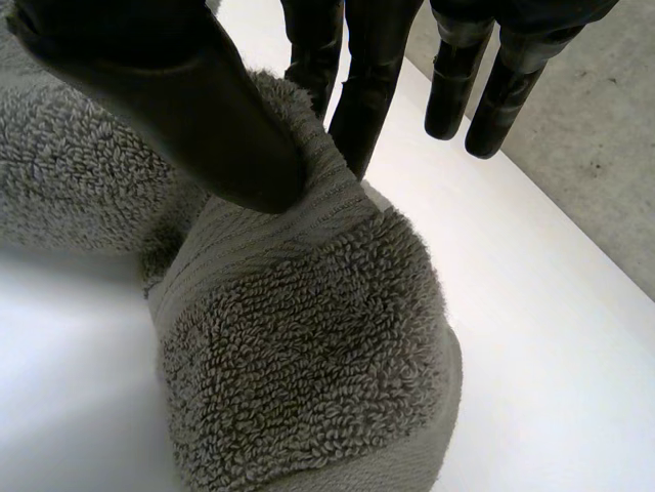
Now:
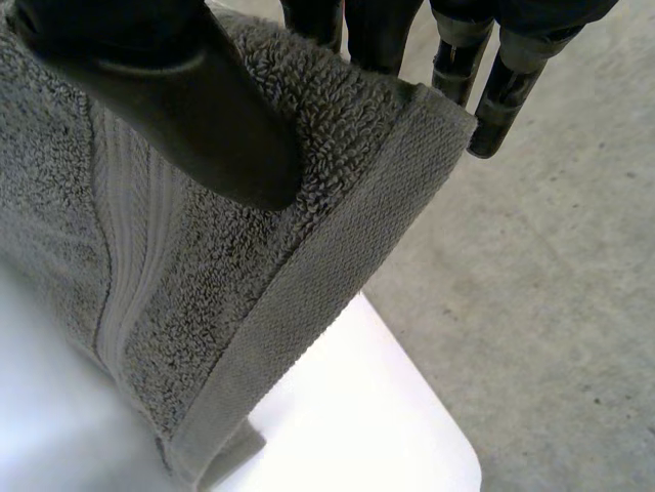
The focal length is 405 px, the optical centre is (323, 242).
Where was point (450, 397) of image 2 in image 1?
out of view
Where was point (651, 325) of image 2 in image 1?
out of view
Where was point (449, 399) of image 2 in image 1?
out of view
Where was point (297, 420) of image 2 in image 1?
[607, 416]
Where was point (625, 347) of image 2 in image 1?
out of view
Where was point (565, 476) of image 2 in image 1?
out of view
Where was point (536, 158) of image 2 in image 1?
out of view
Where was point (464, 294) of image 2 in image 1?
out of view
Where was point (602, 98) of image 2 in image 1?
out of view
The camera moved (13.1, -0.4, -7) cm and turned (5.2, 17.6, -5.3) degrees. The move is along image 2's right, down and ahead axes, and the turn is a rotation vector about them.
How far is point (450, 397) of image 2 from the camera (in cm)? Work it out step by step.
Match in image 1: out of view, so can't triangulate
Depth by eye ≈ 70.4 cm
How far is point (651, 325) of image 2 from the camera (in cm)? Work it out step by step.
Match in image 1: out of view, so can't triangulate
Depth by eye ≈ 57.2 cm
